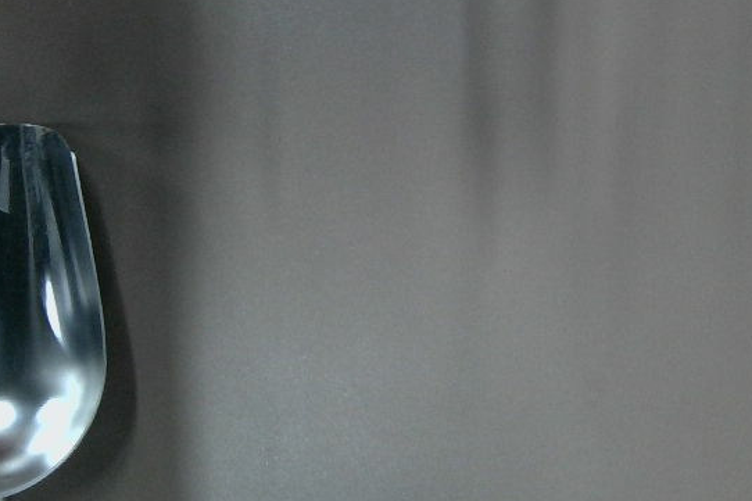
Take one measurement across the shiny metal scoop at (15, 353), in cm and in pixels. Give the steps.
Physical size: about 14.9 cm
Edges: (15, 125), (15, 493)
Size in pixels = 493 - 125 = 368 px
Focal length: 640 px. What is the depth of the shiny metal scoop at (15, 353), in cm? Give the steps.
Distance = focal length * physical size / size in pixels = 640 * 14.9 / 368 = 25.9 cm
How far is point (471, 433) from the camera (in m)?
0.301
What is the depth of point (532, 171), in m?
0.292
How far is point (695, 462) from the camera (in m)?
0.312
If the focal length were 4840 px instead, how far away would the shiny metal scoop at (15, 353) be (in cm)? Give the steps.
Distance = focal length * physical size / size in pixels = 4840 * 14.9 / 368 = 196.0 cm
